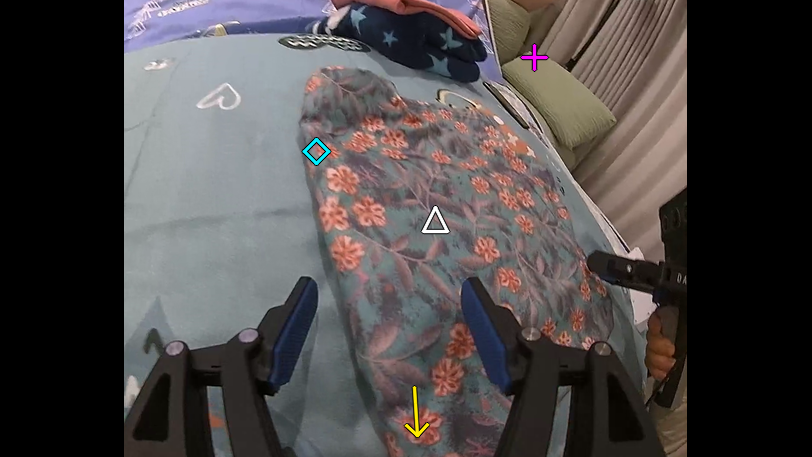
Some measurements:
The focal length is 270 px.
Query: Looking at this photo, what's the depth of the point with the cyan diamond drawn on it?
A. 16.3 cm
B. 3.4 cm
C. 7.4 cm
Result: A
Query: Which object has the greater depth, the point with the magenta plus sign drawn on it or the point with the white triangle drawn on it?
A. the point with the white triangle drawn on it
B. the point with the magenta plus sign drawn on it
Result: B
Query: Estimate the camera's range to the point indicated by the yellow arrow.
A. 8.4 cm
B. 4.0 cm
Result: A
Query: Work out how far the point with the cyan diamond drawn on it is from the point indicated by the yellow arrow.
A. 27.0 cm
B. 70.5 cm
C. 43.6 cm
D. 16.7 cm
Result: D
